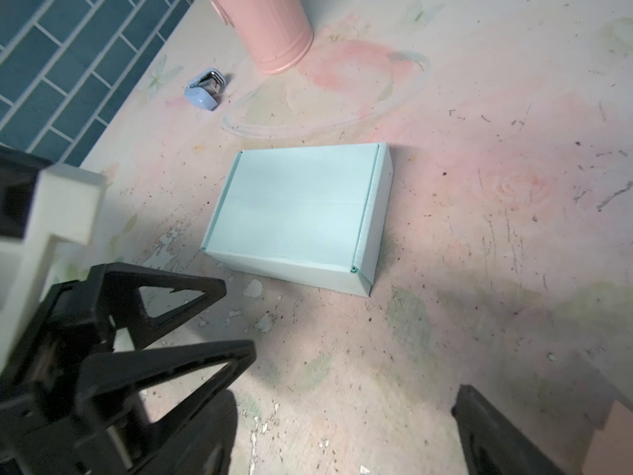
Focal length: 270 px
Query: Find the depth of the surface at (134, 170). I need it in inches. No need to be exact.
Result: 18
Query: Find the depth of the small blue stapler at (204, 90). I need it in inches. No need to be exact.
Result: 16
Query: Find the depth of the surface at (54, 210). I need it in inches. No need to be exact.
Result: 5
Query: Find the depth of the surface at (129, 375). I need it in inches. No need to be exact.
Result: 5
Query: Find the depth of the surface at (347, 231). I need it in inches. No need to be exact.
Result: 8
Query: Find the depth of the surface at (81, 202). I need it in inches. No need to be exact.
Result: 5
